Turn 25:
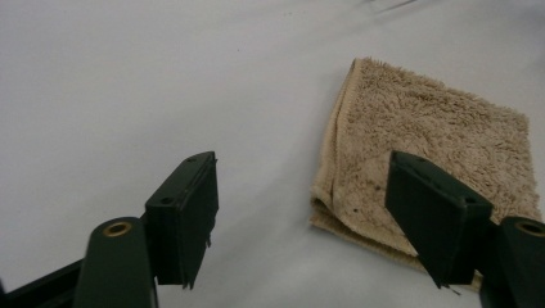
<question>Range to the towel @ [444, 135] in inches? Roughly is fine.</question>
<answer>7</answer>
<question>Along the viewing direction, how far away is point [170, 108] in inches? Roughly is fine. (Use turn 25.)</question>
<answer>7</answer>
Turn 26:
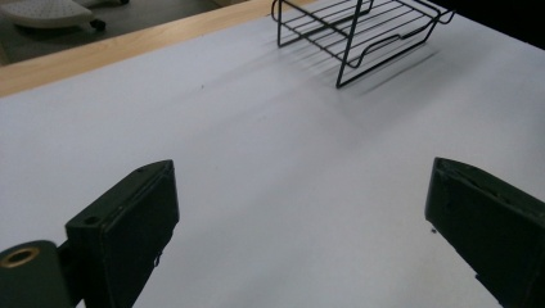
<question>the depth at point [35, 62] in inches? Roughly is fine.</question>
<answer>14</answer>
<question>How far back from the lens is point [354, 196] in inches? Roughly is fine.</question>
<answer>9</answer>
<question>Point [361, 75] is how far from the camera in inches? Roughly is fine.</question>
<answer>13</answer>
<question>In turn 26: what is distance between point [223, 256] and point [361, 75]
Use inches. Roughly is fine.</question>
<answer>10</answer>
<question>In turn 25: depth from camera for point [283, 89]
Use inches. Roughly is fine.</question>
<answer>8</answer>
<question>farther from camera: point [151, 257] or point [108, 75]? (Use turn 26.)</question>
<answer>point [108, 75]</answer>
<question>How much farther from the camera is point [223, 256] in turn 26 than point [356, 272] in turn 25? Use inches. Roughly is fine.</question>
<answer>2</answer>
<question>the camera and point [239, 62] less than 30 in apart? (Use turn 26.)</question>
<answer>Yes</answer>
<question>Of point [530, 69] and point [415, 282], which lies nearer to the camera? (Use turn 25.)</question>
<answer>point [415, 282]</answer>
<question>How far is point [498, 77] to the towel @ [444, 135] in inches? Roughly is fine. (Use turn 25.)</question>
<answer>5</answer>
